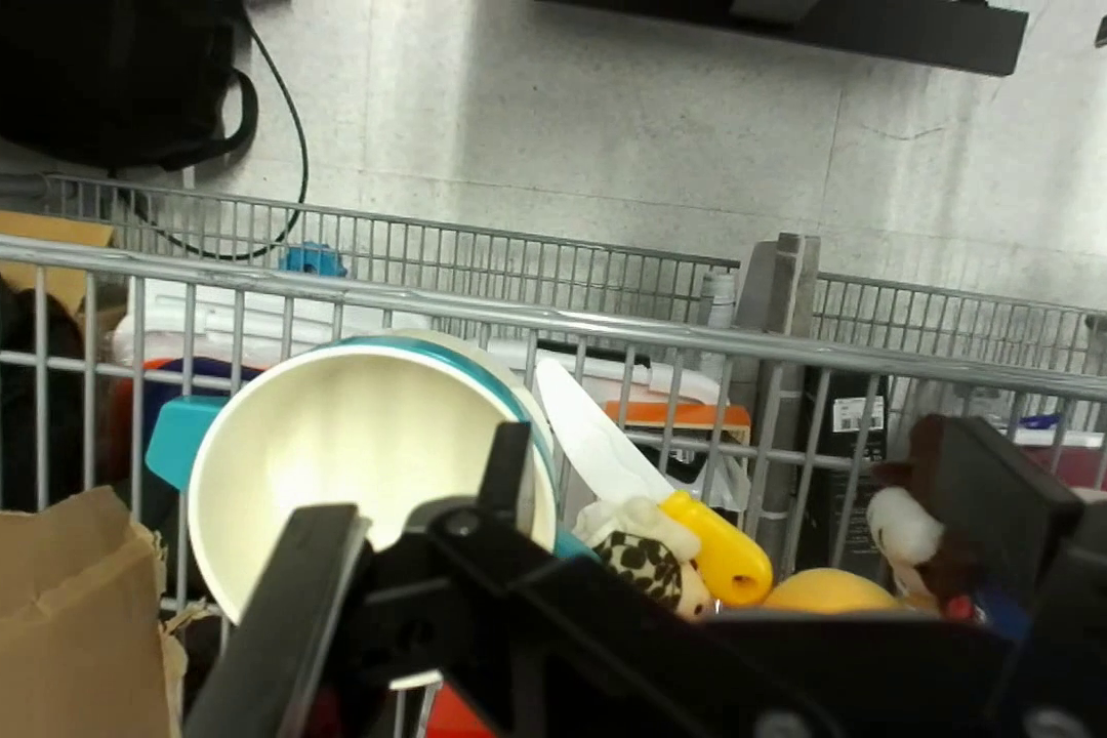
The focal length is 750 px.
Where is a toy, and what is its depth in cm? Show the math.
Location: (824, 590)
Endpoints: (775, 586), (893, 596)
Size in pixels = √((893 − 775)² + (596 − 586)²) = 118 px
Real size ≈ 4.5 cm
Distance = focal length × real size / size in pixels = 750 × 4.5 / 118 = 28.6 cm
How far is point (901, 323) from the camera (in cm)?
92.9
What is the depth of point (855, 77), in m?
0.98
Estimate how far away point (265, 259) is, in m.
1.03
